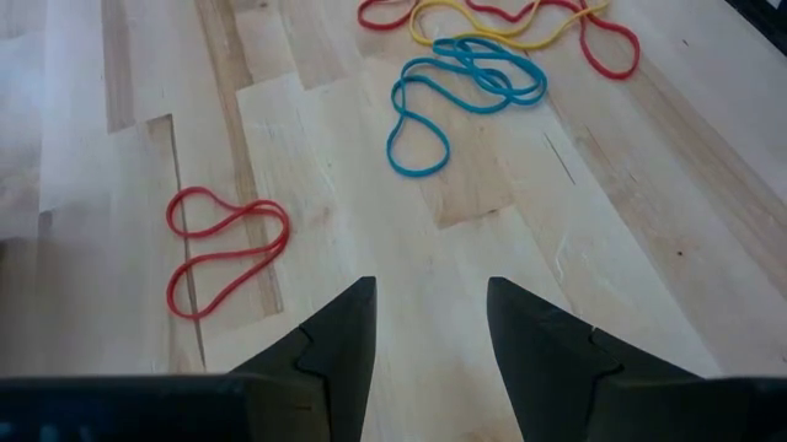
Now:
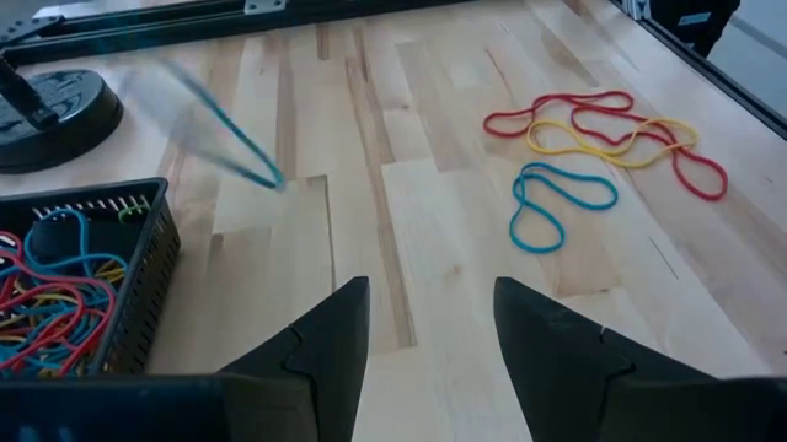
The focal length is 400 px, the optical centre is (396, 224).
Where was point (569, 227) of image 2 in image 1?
[456, 139]
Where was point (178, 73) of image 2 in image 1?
out of view
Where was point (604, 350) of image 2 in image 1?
on the gripper
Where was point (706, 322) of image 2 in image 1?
[601, 232]
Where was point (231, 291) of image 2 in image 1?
[70, 281]
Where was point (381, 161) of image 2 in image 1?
[236, 85]
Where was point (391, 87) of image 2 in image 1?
out of view
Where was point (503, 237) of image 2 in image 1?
[380, 163]
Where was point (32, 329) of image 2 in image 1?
out of view
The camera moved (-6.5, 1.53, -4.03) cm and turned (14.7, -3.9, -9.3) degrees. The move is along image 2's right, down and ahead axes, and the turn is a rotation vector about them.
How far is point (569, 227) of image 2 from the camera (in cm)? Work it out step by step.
Match in image 1: (456, 139)
Lens distortion: small
Without the rotation = (456, 139) rotated by (-14.7, 3.9, 9.3) degrees = (488, 255)
Disparity in x = 488 - 569 = -81 px
Pixels from centre = 488 - 396 = 92 px
Depth = (focal length * move right - pixels from centre * move ahead) / disparity = (400 * (-6.5) - 92 * (-4.03)) / (-81) = (-2600 - (-370.76)) / (-81) = -2229.24 / (-81) = 27.5 cm
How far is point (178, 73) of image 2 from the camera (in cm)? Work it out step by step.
Match in image 1: out of view, so can't triangulate
Estimated depth ~ 44.0 cm
